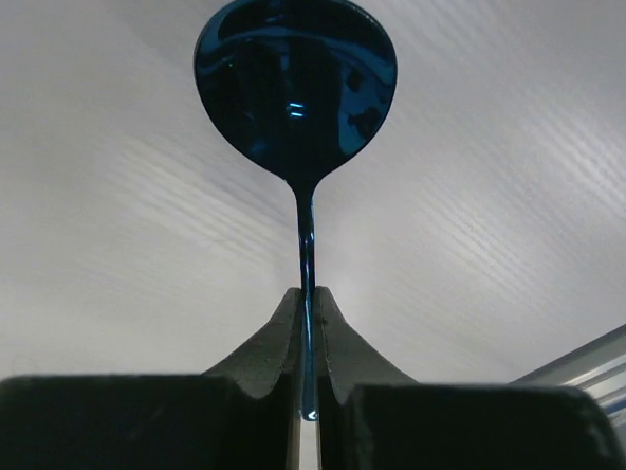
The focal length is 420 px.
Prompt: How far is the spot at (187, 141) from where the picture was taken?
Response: 0.142 m.

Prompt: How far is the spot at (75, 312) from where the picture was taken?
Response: 0.194 m.

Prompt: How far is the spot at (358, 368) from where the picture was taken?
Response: 0.079 m.

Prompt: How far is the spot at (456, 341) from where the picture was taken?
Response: 0.229 m.

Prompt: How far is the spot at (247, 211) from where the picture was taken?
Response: 0.162 m.

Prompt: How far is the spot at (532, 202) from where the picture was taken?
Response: 0.168 m.

